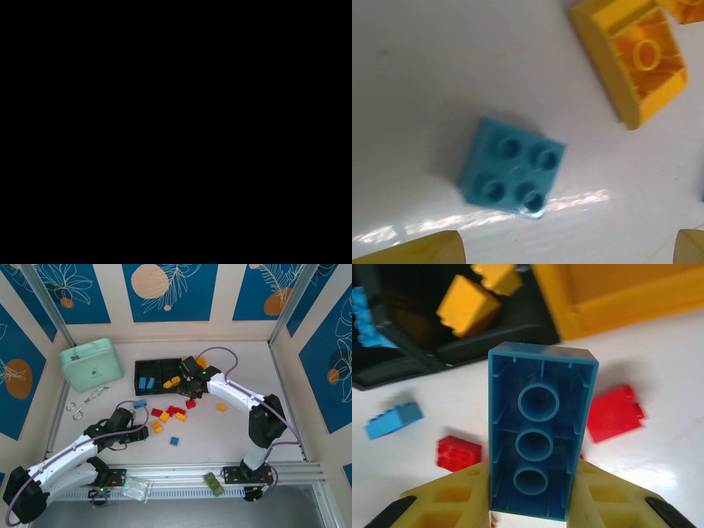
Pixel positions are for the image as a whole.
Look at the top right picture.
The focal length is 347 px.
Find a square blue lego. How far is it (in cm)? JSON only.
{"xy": [512, 166], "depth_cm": 12.7}
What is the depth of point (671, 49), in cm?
15.3
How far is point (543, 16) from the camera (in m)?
0.146
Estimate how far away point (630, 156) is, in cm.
17.7
